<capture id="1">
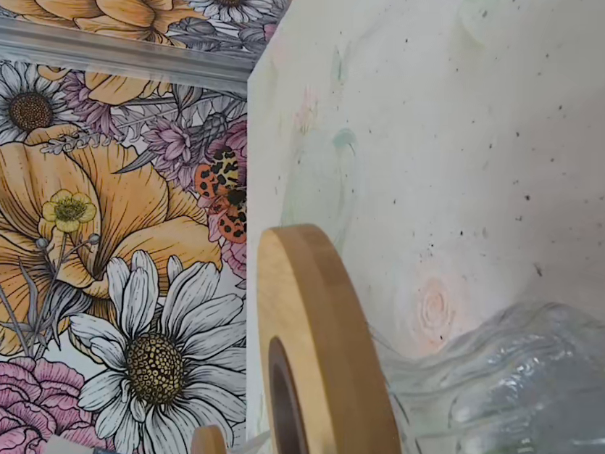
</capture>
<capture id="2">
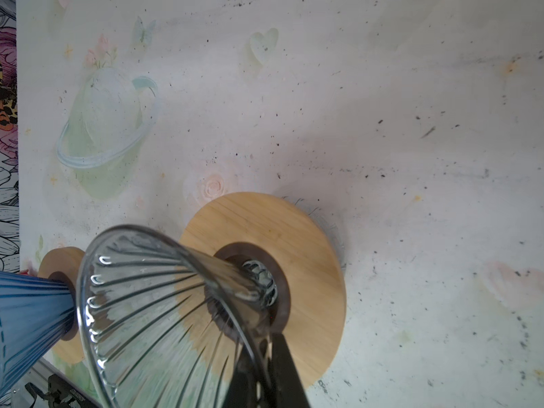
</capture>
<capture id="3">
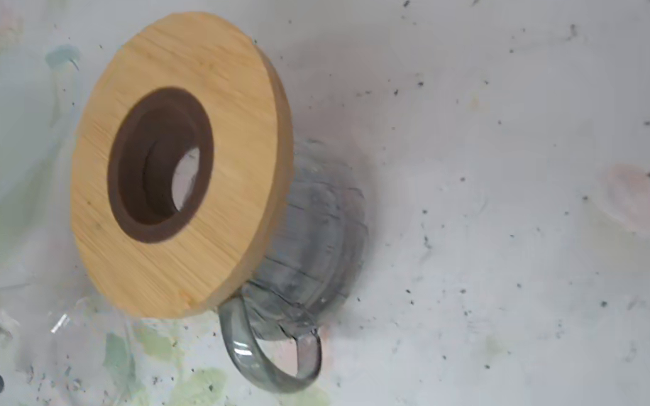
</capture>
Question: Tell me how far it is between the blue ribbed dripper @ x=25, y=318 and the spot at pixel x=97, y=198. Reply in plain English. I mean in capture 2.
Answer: The direct distance between the blue ribbed dripper @ x=25, y=318 and the spot at pixel x=97, y=198 works out to 0.266 metres.

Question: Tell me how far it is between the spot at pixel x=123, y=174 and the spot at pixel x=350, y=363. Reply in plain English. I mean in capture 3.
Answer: A straight line from the spot at pixel x=123, y=174 to the spot at pixel x=350, y=363 would be 0.149 metres long.

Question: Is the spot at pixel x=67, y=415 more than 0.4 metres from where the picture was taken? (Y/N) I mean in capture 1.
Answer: Y

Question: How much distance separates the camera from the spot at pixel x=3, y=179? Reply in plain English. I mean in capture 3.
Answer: Looking through the camera, the spot at pixel x=3, y=179 is about 0.457 metres away.

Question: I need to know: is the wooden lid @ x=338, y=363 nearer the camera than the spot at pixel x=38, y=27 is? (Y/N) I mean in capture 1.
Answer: Y

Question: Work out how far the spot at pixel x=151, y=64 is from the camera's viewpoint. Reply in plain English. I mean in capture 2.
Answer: The distance between the lens and the spot at pixel x=151, y=64 is 0.321 metres.

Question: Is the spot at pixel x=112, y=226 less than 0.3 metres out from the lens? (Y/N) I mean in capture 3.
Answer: Y

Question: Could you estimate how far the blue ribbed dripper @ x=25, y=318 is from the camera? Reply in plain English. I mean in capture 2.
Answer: The blue ribbed dripper @ x=25, y=318 is at a depth of 0.153 metres.

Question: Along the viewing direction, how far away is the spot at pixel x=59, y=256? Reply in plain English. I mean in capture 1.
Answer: Measured from the camera, the spot at pixel x=59, y=256 is 0.776 metres away.

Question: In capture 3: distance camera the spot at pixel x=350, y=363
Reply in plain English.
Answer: From where the picture was taken, the spot at pixel x=350, y=363 is about 0.259 metres away.

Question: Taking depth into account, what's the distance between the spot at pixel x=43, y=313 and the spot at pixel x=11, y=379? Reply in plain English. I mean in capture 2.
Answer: The segment joining the spot at pixel x=43, y=313 and the spot at pixel x=11, y=379 has a length of 0.040 metres.

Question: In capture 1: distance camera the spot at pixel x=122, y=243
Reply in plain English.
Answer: From the lens, the spot at pixel x=122, y=243 is about 0.803 metres away.

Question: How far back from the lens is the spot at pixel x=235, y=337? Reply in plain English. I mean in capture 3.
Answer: From where the picture was taken, the spot at pixel x=235, y=337 is about 0.197 metres away.

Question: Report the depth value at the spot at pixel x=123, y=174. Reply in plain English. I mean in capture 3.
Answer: The spot at pixel x=123, y=174 has a depth from the camera of 0.216 metres.

